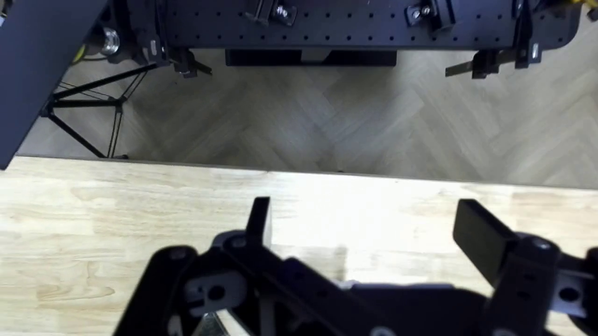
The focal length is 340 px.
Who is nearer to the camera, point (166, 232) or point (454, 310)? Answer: Point (454, 310).
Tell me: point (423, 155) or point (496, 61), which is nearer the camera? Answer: Point (496, 61).
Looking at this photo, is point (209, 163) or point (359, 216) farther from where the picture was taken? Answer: Point (209, 163).
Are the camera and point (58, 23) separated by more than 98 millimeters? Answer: Yes.
